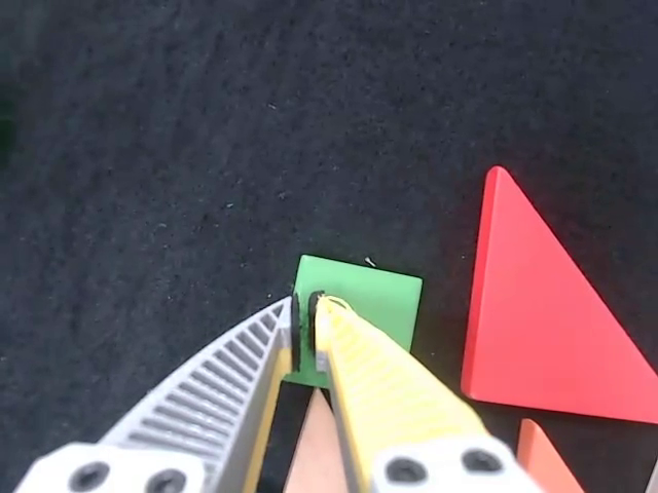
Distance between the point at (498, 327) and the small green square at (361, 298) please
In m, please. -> Going straight from the point at (498, 327) to the small green square at (361, 298) covers 0.039 metres.
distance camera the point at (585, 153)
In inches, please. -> In camera coordinates, the point at (585, 153) has a depth of 5.6 inches.
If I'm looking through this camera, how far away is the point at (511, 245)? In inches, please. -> The point at (511, 245) has a depth from the camera of 5.2 inches.
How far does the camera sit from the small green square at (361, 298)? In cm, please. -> The small green square at (361, 298) sits 12.7 centimetres from the camera.
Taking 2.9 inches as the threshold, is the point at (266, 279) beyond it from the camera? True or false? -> true
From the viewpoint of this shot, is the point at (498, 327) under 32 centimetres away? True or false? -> true
